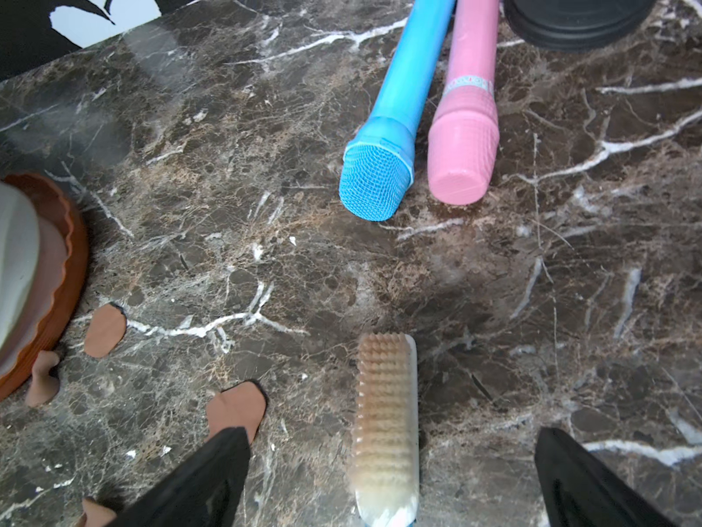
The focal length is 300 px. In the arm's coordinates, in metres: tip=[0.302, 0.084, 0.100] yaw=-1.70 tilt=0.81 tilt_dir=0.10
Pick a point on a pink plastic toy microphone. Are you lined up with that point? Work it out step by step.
Pink plastic toy microphone: pixel (467, 102)
Spot straight below the gripper: (424, 410)
Gap right in the image ≈ 0.038 m
Gap up in the image ≈ 0.167 m
Image right, in the arm's axes = (cos(yaw), sin(yaw)) = (cos(-1.70), sin(-1.70)) = (-0.129, -0.992)
Image up, in the arm's axes = (-sin(yaw), cos(yaw)) = (0.992, -0.129)
Move = gap right · image right + gap up · image up = 0.038 · (-0.129, -0.992) + 0.167 · (0.992, -0.129) = (0.161, -0.059) m
Goal = tip + move = (0.302, 0.084) + (0.161, -0.059) = (0.463, 0.025) m
Length of the move = √(0.161² + (-0.059)²) = 0.171 m
Lined up (within 0.02 m)? 0.171 ≥ 0.02, so no
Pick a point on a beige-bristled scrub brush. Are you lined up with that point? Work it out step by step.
Beige-bristled scrub brush: pixel (385, 410)
Spot straight below the gripper: (424, 410)
Gap right in the image ≈ -0.023 m
Gap up in the image ≈ 0.000 m
Image right, in the arm's axes = (cos(yaw), sin(yaw)) = (cos(-1.70), sin(-1.70)) = (-0.129, -0.992)
Image up, in the arm's axes = (-sin(yaw), cos(yaw)) = (0.992, -0.129)
Move = gap right · image right + gap up · image up = -0.023 · (-0.129, -0.992) + 0.000 · (0.992, -0.129) = (0.003, 0.023) m
Goal = tip + move = (0.302, 0.084) + (0.003, 0.023) = (0.305, 0.107) m
Length of the move = √(0.003² + 0.023²) = 0.023 m
Lined up (within 0.02 m)? 0.023 ≥ 0.02, so no
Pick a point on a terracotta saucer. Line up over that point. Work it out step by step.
Terracotta saucer: pixel (68, 273)
Spot straight below the gripper: (424, 410)
Gap right in the image ≈ -0.295 m
Gap up in the image ≈ 0.093 m
Image right, in the arm's axes = (cos(yaw), sin(yaw)) = (cos(-1.70), sin(-1.70)) = (-0.129, -0.992)
Image up, in the arm's axes = (-sin(yaw), cos(yaw)) = (0.992, -0.129)
Move = gap right · image right + gap up · image up = -0.295 · (-0.129, -0.992) + 0.093 · (0.992, -0.129) = (0.130, 0.281) m
Goal = tip + move = (0.302, 0.084) + (0.130, 0.281) = (0.432, 0.365) m
Length of the move = √(0.130² + 0.281²) = 0.310 m
Lined up already (within 0.02 m)? 0.310 ≥ 0.02, so no
